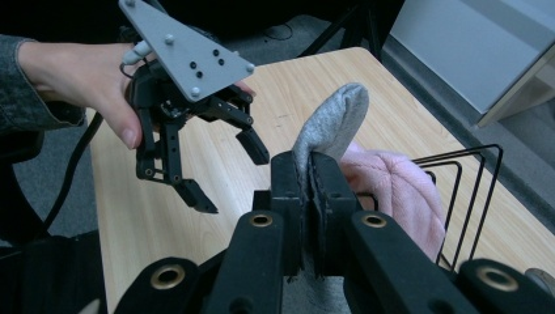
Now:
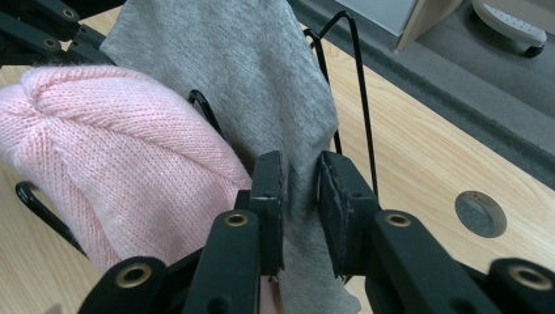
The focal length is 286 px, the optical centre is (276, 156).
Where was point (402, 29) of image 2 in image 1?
[488, 108]
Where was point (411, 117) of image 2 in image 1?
[499, 199]
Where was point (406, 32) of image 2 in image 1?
[491, 111]
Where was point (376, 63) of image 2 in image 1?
[453, 132]
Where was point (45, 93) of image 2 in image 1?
[396, 165]
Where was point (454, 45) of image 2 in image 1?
[539, 135]
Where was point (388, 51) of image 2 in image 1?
[467, 125]
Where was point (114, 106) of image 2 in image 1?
[413, 175]
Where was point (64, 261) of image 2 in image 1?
hidden
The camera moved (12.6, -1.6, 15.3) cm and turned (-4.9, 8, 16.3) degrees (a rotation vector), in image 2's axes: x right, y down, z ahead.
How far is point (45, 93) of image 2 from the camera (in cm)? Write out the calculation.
Same point in image 1: (396, 165)
Lens distortion: small
Without the rotation = (396, 165) rotated by (4.9, -8, -16.3) degrees = (347, 114)
Parallax in x = 347 - 45 = 302 px
Pixels from centre = 347 - 276 = 71 px
Depth = (focal length * move right - pixels from centre * move ahead) / parallax = (286 * 12.6 - 71 * 15.3) / 302 = (3603.6 - 1086.3) / 302 = 2517.3 / 302 = 8.3 cm
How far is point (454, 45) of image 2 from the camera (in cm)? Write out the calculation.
Same point in image 1: (539, 135)
Lens distortion: small
Without the rotation = (539, 135) rotated by (4.9, -8, -16.3) degrees = (460, 52)
Parallax in y = 52 - 45 = 7 px, too small to triangulate
Estimated depth ≈ 138.3 cm
